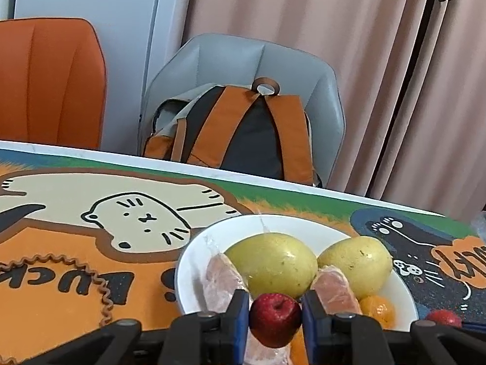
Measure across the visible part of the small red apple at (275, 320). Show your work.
Physical size ≈ 2.1 cm
Opposite edges: (275, 293), (275, 348)
Apparent size = 348 − 293 = 55 px
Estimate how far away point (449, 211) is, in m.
1.935
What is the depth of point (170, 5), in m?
0.889
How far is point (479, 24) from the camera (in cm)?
135.9
